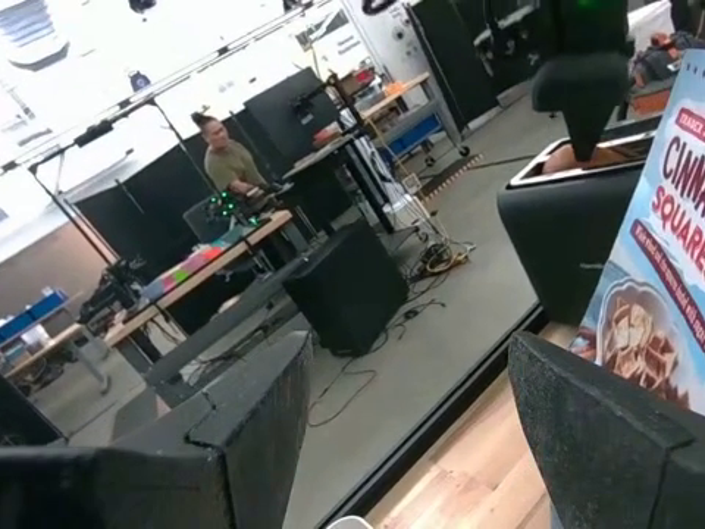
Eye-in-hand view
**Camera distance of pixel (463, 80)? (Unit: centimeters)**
I'd estimate 493.5 cm.

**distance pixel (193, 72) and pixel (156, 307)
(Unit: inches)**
Around 99.1 in, point to point.

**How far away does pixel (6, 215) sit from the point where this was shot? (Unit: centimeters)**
Looks like 382.2 cm.

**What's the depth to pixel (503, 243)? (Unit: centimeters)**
About 276.5 cm from the camera.

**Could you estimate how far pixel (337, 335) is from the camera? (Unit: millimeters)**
It's about 2585 mm away.

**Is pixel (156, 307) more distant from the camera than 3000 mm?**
no

